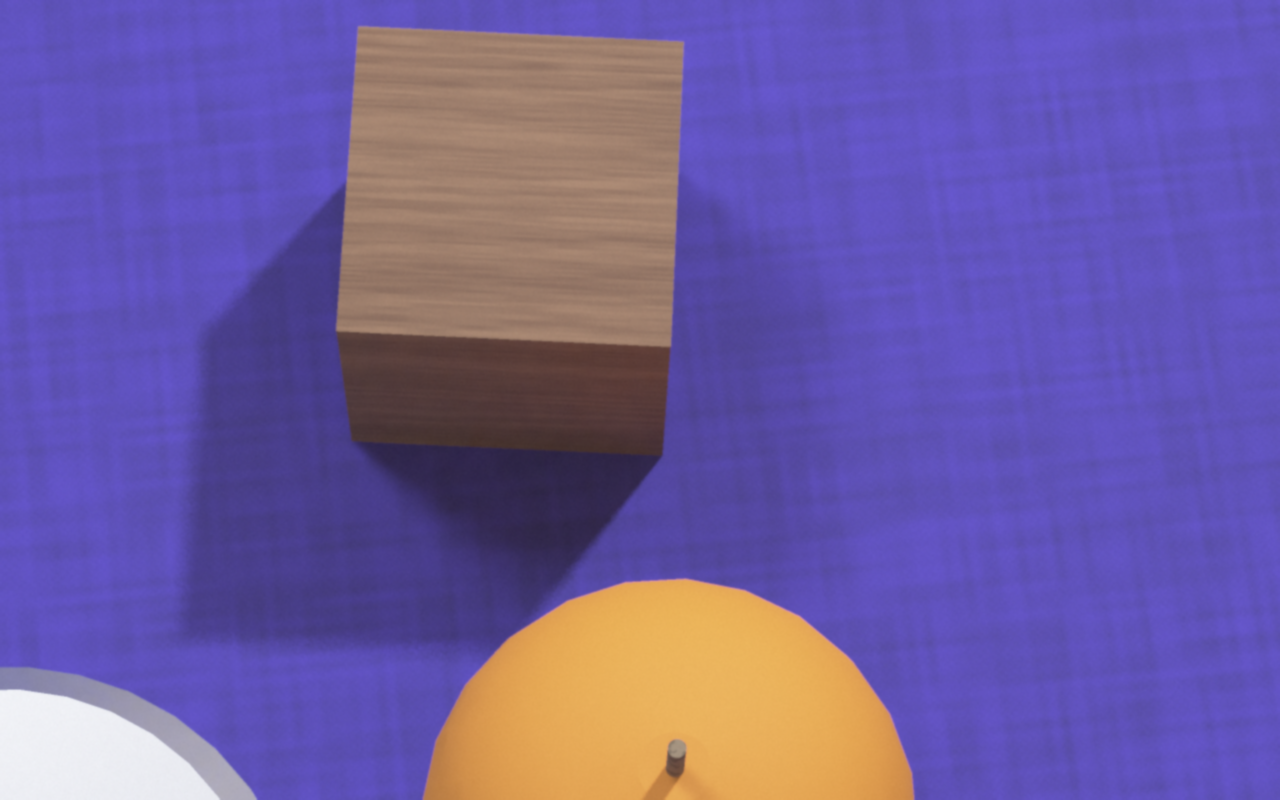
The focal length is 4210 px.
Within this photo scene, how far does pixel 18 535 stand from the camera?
24.77 inches

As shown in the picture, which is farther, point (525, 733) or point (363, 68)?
point (363, 68)

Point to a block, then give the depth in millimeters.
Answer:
(510,240), 596 millimeters

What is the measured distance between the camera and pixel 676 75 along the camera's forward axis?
1.985 feet

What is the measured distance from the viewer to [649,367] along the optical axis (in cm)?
59.9

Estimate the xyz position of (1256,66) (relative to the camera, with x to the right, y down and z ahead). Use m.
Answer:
(0.096, -0.052, 0.659)

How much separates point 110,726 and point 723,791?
0.09 metres

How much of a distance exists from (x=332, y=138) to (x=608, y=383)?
0.07 meters

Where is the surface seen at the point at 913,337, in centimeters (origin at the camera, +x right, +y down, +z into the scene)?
(4.2, -1.0, 64.3)

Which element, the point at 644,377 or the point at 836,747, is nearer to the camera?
the point at 836,747

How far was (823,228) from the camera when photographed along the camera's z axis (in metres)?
0.65

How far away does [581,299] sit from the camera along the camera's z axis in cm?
59.3

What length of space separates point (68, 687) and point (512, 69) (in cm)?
13.6

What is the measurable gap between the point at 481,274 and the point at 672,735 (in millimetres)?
78

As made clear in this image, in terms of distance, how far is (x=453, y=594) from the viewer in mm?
627

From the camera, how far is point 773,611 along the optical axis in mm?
578

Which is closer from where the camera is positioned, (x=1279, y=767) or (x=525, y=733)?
(x=525, y=733)

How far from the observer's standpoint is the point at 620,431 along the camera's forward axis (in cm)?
62.6
